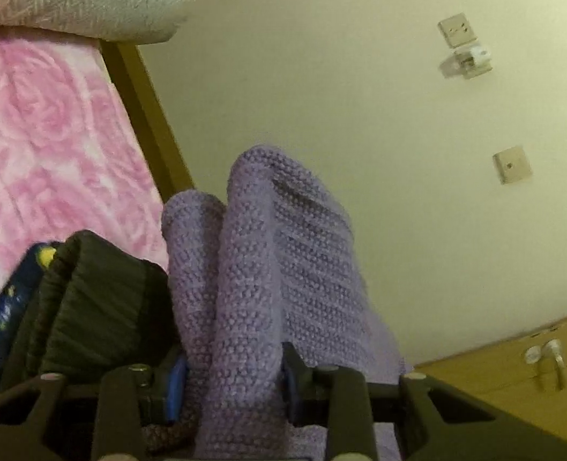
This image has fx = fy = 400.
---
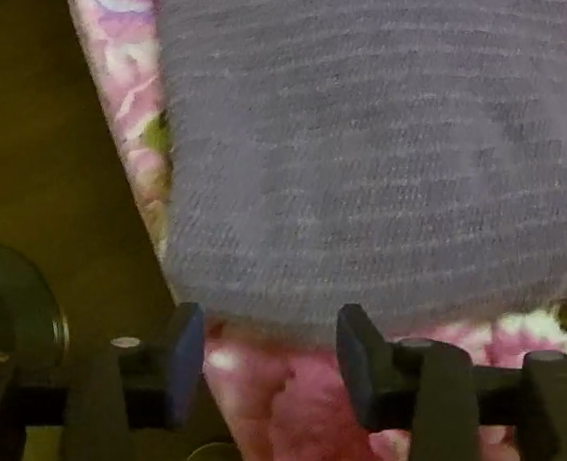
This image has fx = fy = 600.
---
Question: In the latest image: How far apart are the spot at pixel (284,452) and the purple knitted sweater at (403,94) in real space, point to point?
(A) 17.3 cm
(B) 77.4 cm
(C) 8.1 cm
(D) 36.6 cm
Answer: A

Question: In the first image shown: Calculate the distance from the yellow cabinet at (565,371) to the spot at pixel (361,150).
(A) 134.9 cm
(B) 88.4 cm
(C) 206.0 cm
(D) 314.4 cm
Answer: B

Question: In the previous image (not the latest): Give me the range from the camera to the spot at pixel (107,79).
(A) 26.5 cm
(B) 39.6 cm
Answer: B

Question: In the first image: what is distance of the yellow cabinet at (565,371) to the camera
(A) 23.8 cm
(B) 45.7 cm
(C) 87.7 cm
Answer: C

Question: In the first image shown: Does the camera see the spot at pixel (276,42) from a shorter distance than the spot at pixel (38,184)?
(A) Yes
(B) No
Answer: B

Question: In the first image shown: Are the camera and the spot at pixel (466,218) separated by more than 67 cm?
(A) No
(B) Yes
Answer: B

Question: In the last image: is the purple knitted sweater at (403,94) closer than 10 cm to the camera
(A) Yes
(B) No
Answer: B

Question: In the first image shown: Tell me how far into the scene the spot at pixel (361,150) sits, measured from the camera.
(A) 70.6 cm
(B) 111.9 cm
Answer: B

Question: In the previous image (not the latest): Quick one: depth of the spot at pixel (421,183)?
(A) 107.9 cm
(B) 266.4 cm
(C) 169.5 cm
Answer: A

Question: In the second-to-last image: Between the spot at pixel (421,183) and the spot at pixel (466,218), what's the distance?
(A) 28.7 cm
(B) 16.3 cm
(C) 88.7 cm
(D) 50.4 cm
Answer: B

